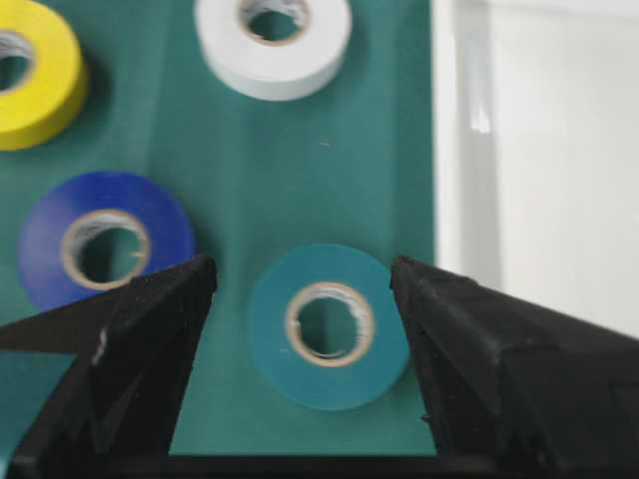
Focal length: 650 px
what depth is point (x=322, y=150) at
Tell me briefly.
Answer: I'd say 325mm.
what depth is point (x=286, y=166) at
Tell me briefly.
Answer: I'd say 321mm.
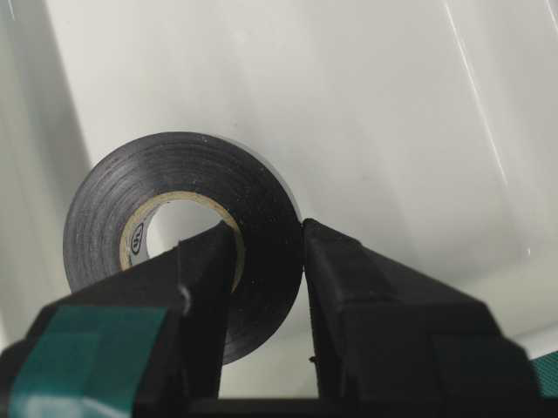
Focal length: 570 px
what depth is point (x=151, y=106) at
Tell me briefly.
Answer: I'd say 224mm.
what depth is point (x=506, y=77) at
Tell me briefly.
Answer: I'd say 230mm.
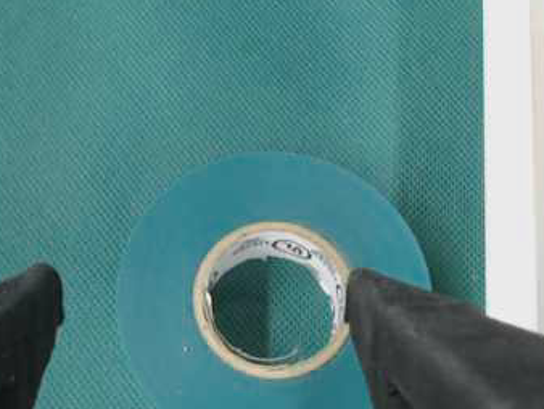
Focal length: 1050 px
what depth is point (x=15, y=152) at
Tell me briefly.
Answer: I'd say 266mm.
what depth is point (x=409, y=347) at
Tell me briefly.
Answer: I'd say 125mm.
